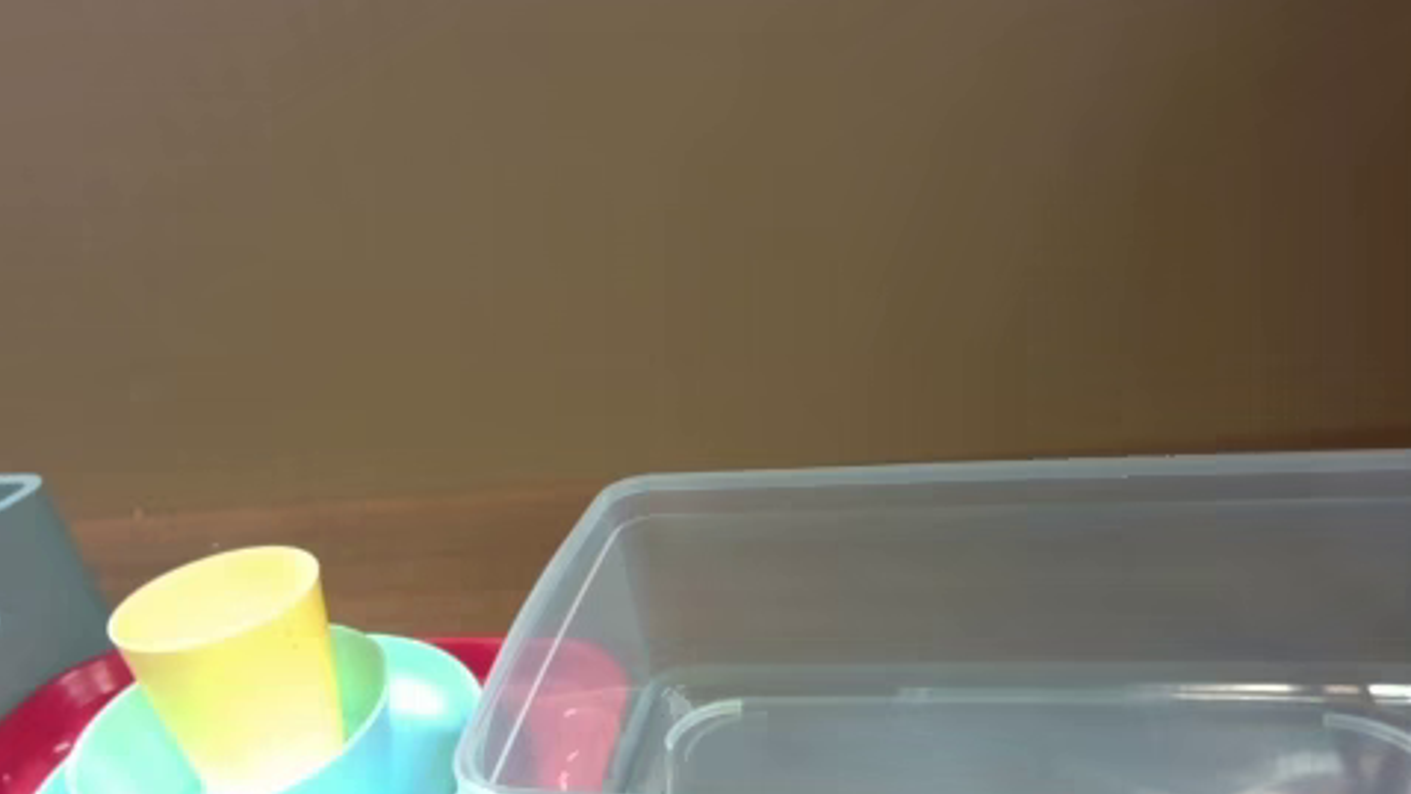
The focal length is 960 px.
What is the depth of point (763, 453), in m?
0.619
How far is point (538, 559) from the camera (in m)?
0.555
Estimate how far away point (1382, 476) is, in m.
0.315
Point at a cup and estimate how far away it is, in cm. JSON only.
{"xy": [219, 630], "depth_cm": 35.6}
